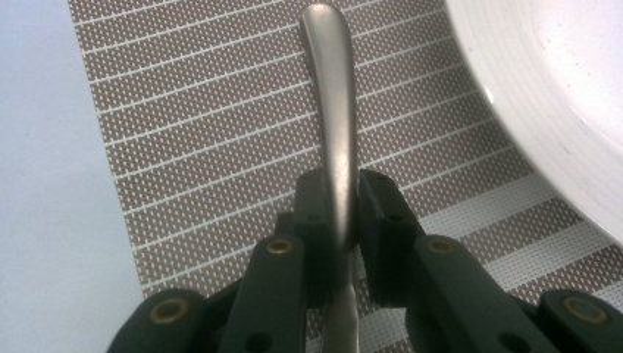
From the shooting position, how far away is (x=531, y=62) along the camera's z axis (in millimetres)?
97

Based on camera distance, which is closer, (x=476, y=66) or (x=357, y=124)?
(x=476, y=66)

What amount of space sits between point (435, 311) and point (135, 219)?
0.096 metres

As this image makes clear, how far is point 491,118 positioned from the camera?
123mm

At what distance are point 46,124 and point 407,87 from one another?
0.436ft

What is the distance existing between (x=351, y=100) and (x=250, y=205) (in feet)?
0.164

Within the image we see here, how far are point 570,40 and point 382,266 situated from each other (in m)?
0.123

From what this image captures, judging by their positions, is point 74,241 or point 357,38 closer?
point 74,241

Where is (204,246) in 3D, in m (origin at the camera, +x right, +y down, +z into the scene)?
(-0.036, 0.023, 0.106)

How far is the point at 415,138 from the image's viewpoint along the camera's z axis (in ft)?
0.392

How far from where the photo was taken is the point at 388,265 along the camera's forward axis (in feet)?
0.244

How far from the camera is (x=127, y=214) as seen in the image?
107mm

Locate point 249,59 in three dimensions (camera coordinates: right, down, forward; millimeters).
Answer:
(-24, -45, 123)

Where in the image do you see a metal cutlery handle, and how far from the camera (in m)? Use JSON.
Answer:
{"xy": [331, 94], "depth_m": 0.107}

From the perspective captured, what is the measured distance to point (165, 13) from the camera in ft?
0.409

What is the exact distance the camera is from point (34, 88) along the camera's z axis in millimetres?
115

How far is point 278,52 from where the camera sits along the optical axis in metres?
0.124
